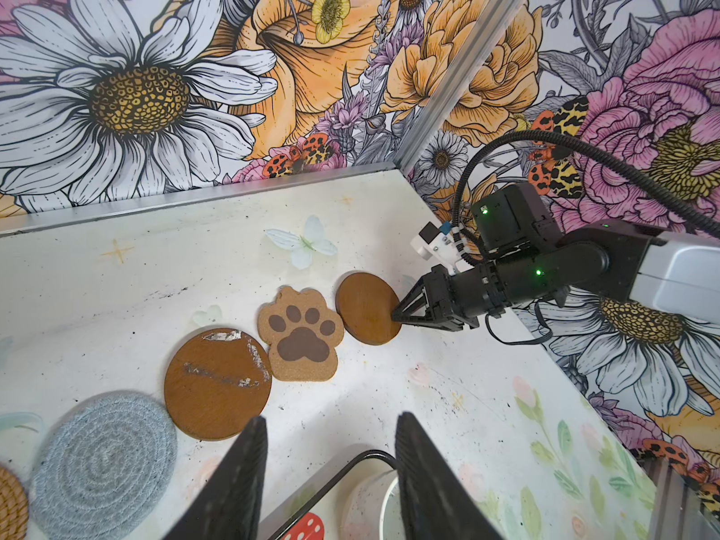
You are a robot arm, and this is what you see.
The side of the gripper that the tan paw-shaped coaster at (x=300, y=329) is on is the left.
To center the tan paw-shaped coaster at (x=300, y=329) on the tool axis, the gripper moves 4 centimetres to the left and 17 centimetres down.
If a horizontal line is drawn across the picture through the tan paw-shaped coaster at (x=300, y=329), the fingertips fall below it.
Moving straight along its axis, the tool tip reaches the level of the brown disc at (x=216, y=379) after 18 centimetres.
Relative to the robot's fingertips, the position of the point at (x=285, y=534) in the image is lower.
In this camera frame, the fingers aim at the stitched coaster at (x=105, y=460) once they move down.
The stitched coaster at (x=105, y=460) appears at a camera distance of 27 centimetres.
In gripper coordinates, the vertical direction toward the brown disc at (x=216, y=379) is down.
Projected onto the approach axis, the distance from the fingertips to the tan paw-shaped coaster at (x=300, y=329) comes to 26 centimetres.
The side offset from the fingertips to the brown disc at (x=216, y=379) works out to 12 centimetres to the left.
